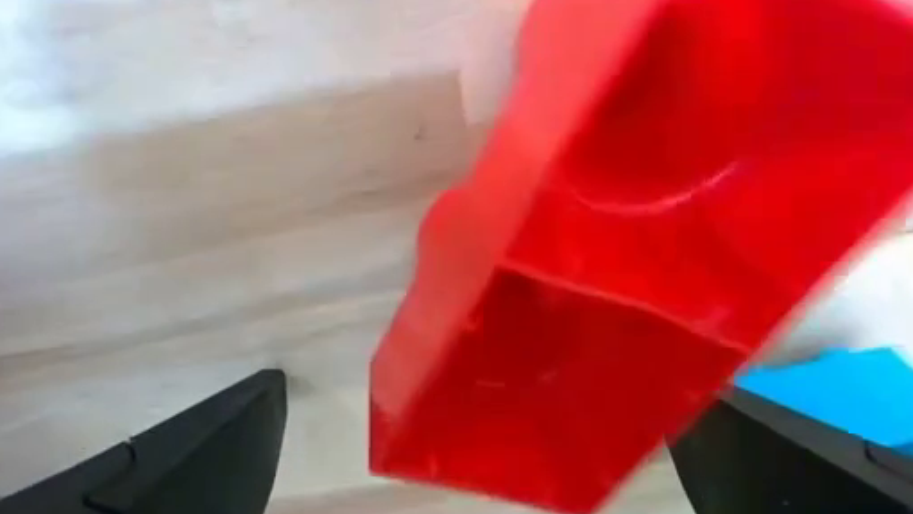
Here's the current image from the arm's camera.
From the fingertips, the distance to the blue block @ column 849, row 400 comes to six centimetres.
